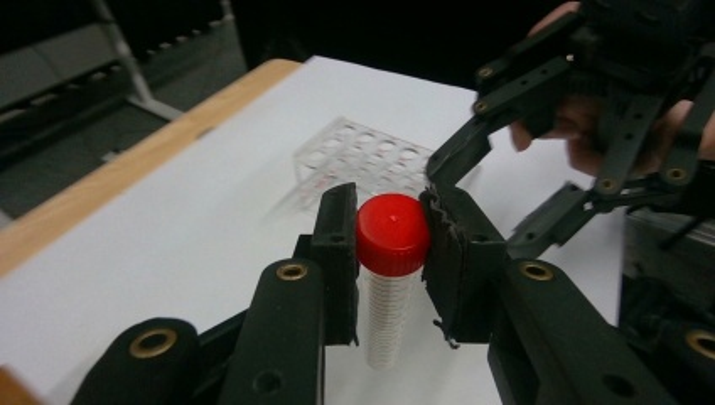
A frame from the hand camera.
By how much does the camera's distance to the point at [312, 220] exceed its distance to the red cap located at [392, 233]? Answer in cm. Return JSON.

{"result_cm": 28.6}

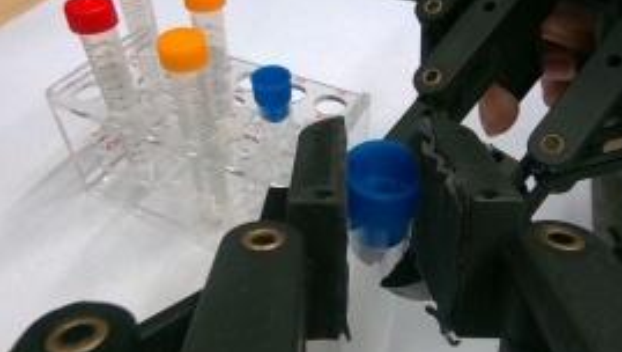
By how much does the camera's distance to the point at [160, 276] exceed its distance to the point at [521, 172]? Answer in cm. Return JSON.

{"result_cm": 15.9}

